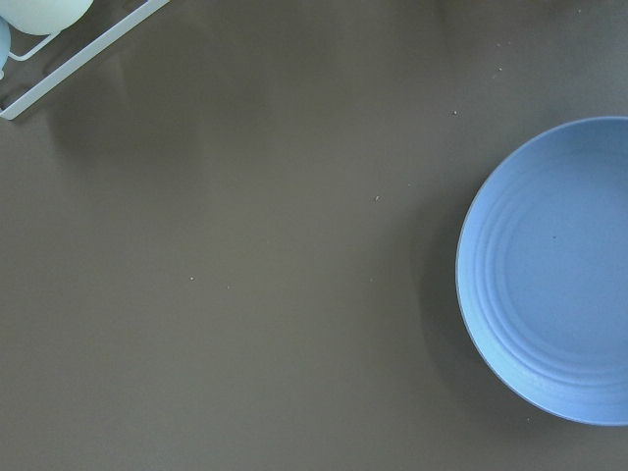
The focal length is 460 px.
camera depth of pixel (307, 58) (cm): 36
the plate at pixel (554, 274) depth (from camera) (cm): 36
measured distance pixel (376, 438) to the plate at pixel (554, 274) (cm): 19
